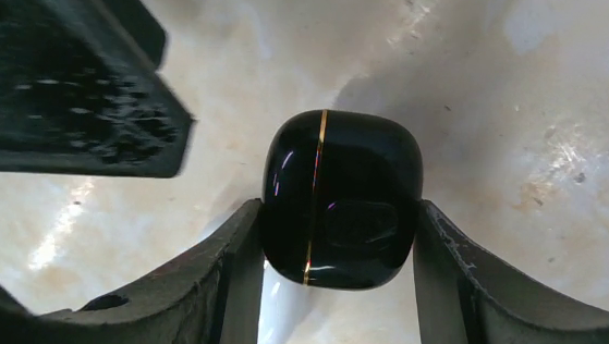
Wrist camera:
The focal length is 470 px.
closer: the point at <138, 140> or the point at <262, 244>: the point at <138, 140>
the point at <595, 221> compared to the point at <552, 292>, nearer: the point at <552, 292>
farther target (the point at <361, 134>, the point at <124, 76>): the point at <361, 134>
estimated 3D distance, the point at <138, 140> to the point at <595, 221>: 14 cm
